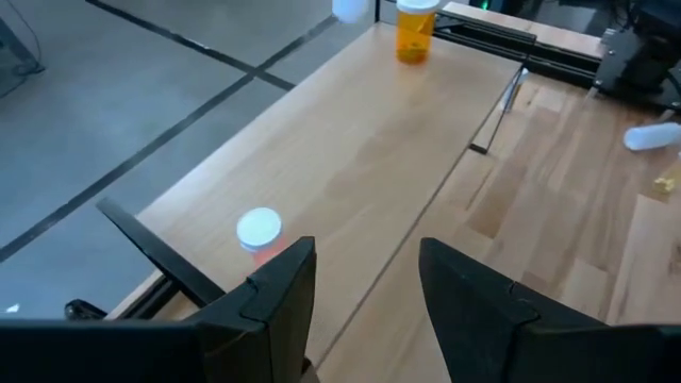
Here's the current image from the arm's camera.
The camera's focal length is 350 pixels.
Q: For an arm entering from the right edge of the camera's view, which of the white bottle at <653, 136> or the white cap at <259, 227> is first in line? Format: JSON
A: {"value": "the white bottle"}
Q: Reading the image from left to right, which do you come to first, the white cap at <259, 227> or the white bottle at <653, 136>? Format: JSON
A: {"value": "the white cap"}
